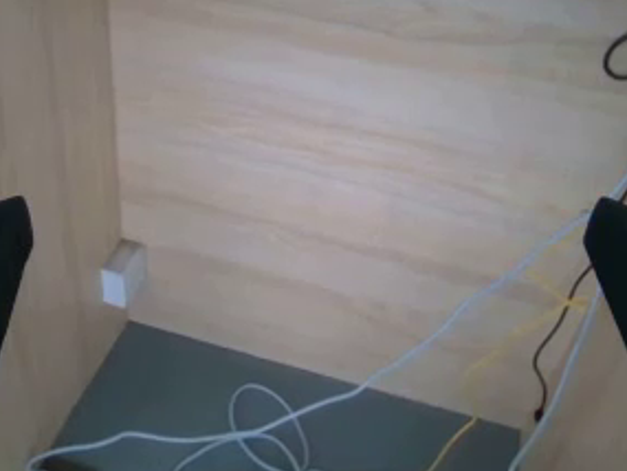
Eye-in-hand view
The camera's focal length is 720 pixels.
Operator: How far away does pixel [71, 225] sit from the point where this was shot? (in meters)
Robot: around 0.929 m
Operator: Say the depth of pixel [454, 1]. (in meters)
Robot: around 0.798 m
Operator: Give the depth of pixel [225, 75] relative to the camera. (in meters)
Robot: around 0.905 m
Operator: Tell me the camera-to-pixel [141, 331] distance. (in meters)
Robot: around 1.225 m
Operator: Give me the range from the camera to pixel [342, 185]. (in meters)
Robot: around 0.977 m
